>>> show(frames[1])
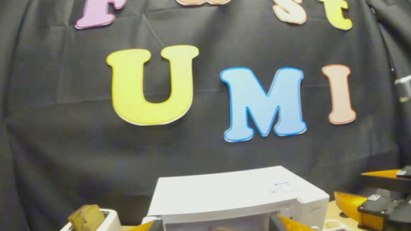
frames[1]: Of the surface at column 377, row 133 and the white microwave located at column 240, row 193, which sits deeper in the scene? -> the surface at column 377, row 133
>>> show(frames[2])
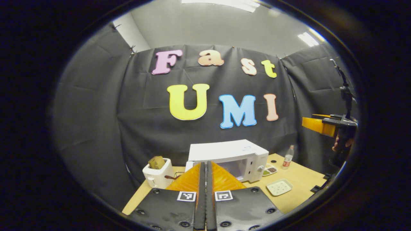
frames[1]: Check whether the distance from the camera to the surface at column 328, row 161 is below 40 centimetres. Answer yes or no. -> no
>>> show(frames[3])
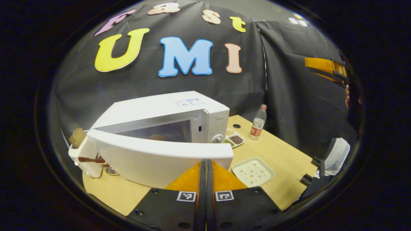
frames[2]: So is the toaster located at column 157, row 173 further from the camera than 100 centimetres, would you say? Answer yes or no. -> no
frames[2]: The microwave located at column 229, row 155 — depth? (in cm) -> approximately 47.7 centimetres
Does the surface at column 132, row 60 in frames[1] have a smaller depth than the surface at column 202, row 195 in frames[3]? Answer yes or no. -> no
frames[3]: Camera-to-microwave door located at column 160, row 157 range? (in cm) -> approximately 12.9 centimetres
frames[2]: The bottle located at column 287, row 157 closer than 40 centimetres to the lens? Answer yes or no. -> no
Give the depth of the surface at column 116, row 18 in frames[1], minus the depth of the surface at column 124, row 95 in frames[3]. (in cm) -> 35.1 centimetres
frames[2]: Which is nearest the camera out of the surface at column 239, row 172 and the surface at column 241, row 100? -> the surface at column 239, row 172
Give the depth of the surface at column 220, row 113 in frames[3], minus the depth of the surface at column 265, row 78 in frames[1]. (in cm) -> -54.7 centimetres
